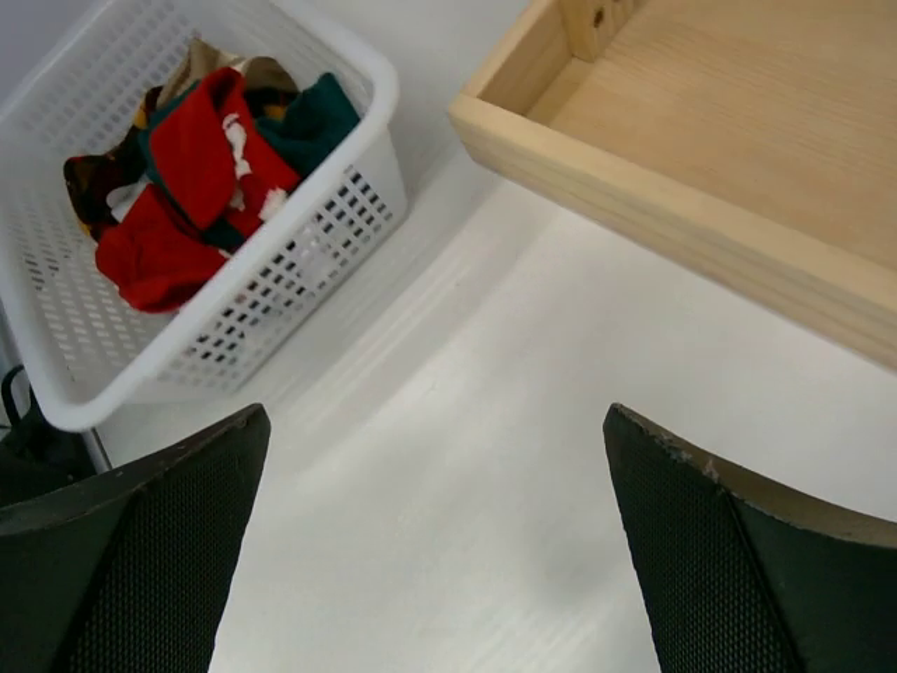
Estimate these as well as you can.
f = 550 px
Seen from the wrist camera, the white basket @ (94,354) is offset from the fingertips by 0.217 m to the left.
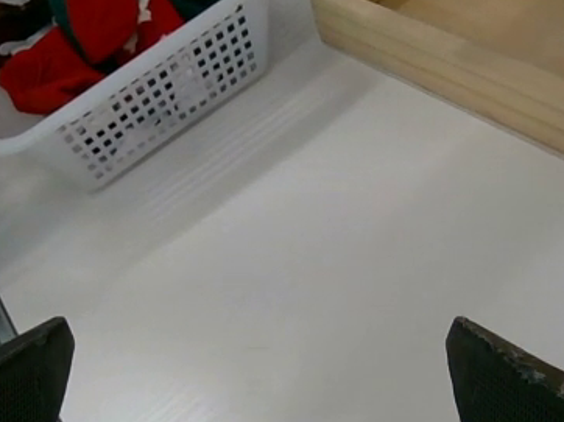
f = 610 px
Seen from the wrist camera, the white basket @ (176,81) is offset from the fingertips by 0.067 m to the left.
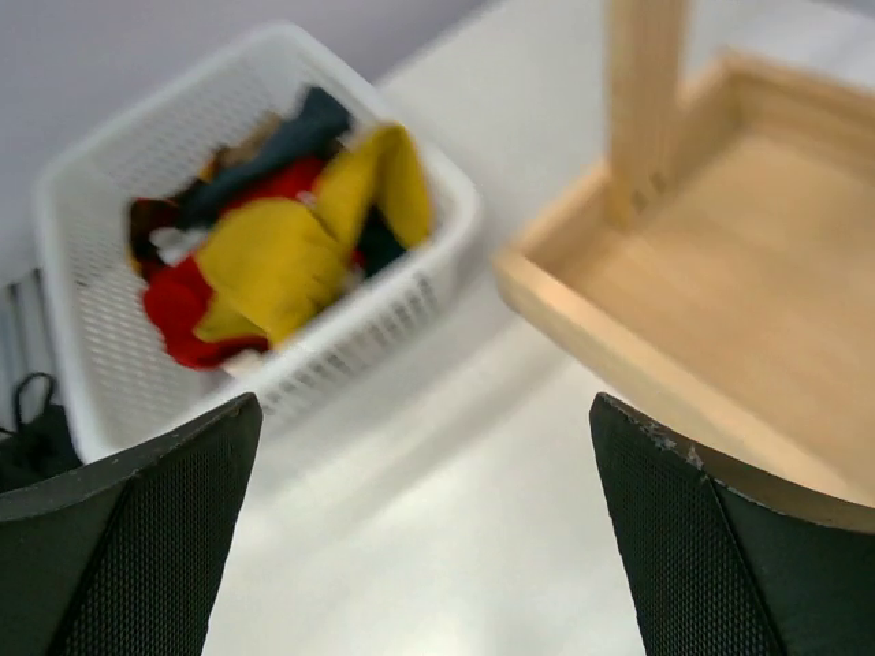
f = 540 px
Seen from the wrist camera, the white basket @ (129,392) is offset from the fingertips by 0.193 m to the left.
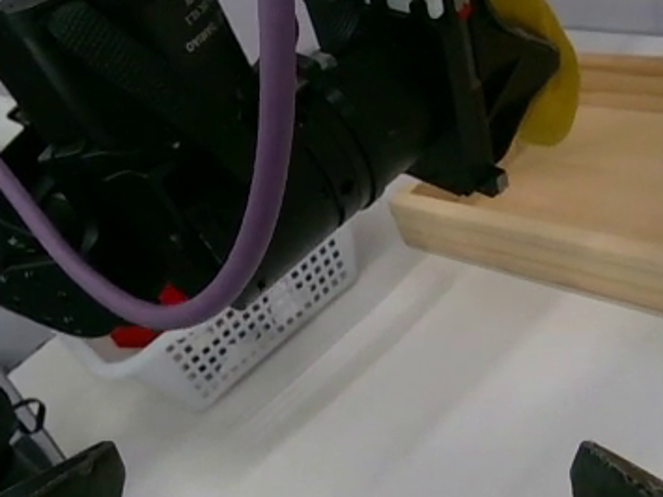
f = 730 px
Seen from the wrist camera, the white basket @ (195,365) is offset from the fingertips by 0.123 m to the left.
